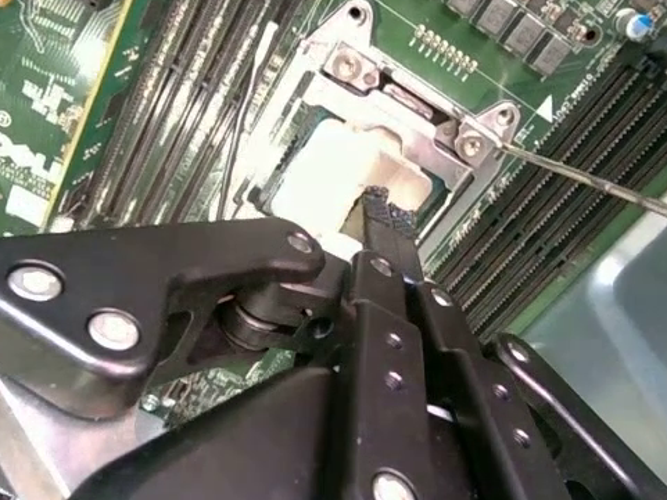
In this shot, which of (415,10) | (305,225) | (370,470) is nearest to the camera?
(370,470)

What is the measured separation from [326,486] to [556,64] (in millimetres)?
143

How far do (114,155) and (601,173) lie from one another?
0.523 ft

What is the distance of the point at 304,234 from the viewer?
4.63 inches

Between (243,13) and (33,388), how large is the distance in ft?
0.42

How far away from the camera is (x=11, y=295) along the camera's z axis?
0.07m

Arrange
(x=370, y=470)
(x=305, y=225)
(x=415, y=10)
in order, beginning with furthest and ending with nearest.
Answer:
1. (x=305, y=225)
2. (x=415, y=10)
3. (x=370, y=470)

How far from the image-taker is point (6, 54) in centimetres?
17.1

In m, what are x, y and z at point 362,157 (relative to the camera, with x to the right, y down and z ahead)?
(0.009, -0.029, 0.176)

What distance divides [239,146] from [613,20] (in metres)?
0.12

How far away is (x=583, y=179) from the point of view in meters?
0.14

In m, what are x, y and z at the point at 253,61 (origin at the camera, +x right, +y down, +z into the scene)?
(-0.024, -0.057, 0.168)

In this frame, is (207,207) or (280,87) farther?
(207,207)

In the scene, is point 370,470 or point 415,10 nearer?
point 370,470

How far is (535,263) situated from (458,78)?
0.07 m

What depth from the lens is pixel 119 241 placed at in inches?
3.35

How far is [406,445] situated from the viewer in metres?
0.07

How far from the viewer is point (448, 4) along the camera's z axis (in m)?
0.15

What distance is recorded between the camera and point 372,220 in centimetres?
14.8

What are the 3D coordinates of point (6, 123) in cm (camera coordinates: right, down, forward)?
(-10.8, -4.2, 18.2)

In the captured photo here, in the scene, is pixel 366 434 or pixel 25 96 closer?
pixel 366 434

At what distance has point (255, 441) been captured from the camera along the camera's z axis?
0.07 metres
